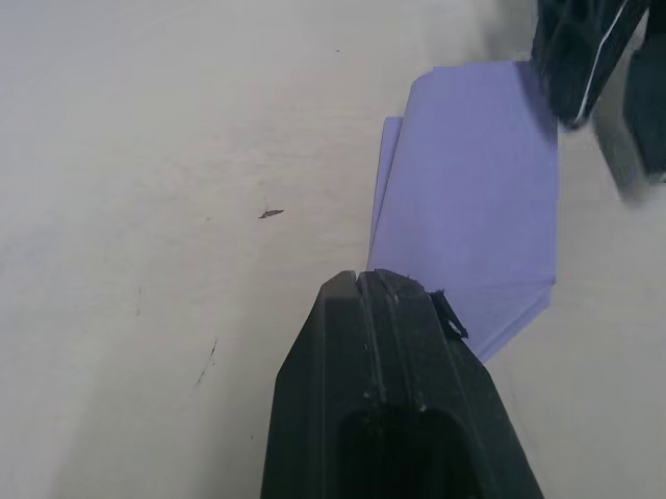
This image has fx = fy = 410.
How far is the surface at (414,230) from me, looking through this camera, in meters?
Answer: 0.108 meters
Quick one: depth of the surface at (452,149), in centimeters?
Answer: 12.2 centimeters
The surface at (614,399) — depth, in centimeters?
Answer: 8.7 centimeters
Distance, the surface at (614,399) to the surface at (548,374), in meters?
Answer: 0.014 meters
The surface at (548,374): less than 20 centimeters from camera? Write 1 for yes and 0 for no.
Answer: 1
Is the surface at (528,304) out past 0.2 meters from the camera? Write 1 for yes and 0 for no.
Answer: 0
